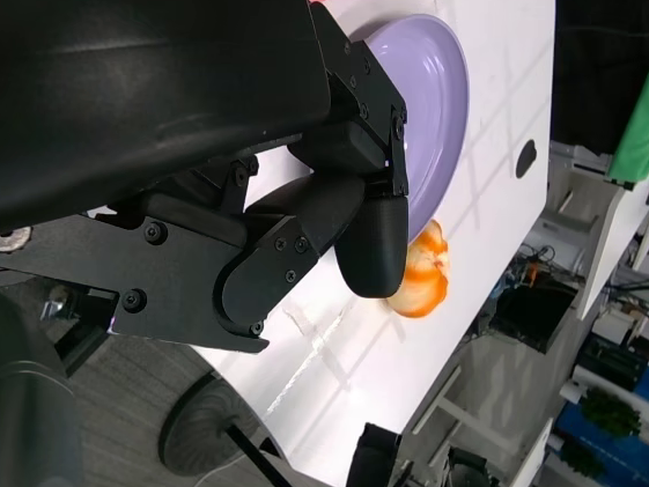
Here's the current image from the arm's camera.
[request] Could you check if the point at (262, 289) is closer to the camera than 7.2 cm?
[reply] no
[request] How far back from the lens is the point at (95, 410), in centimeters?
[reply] 116.8
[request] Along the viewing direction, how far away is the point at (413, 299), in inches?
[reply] 18.4
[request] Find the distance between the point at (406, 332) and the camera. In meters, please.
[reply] 0.588
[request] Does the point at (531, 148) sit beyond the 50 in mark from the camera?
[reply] no
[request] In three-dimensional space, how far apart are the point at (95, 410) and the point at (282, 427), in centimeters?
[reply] 92.8
